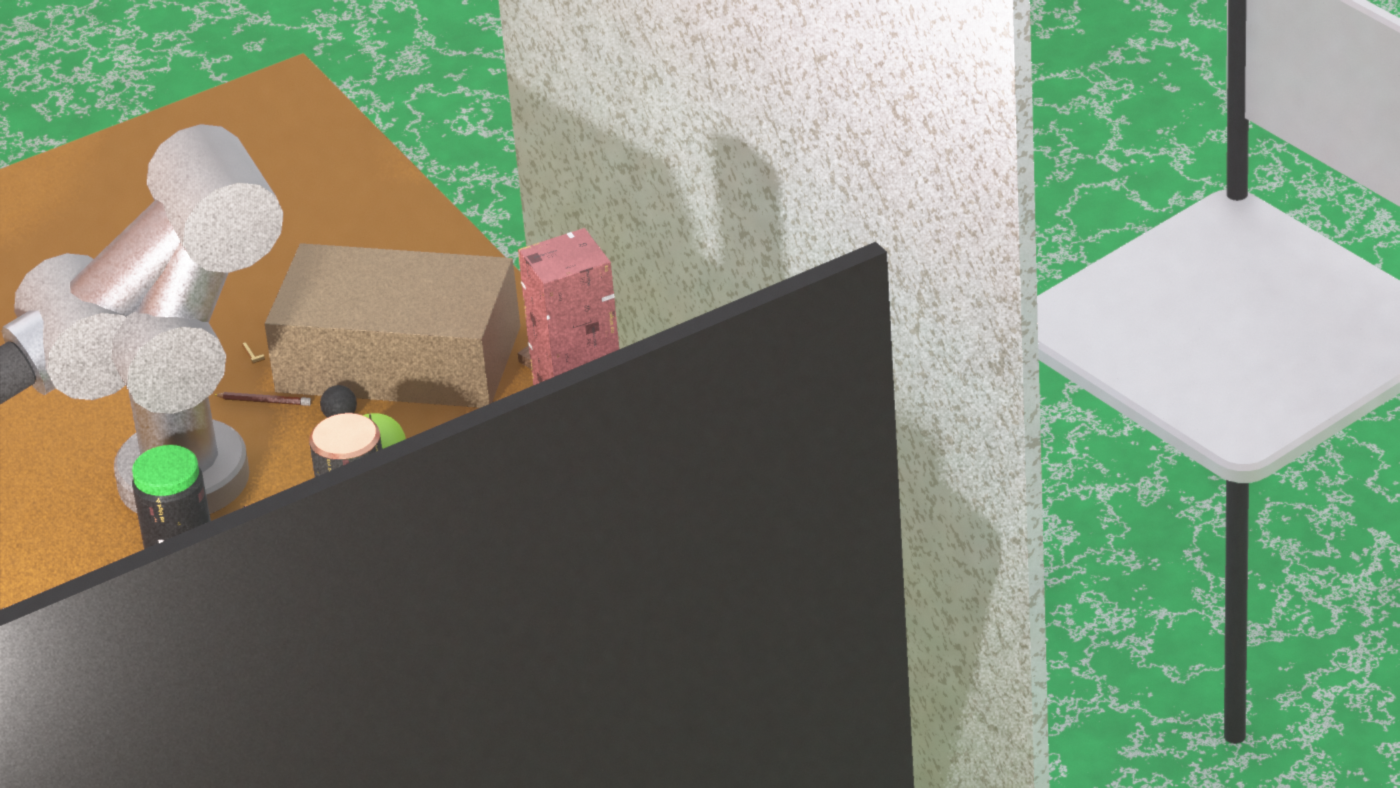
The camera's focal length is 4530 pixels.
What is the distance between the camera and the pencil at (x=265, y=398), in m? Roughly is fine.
4.9 meters
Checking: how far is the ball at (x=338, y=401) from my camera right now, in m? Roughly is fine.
4.9 meters
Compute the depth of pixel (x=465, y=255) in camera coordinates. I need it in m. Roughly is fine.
5.0 meters
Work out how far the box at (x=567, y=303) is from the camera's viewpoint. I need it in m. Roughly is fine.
4.8 meters
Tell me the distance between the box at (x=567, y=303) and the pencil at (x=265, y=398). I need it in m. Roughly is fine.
0.4 meters
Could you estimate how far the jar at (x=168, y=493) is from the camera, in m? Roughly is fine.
4.6 meters
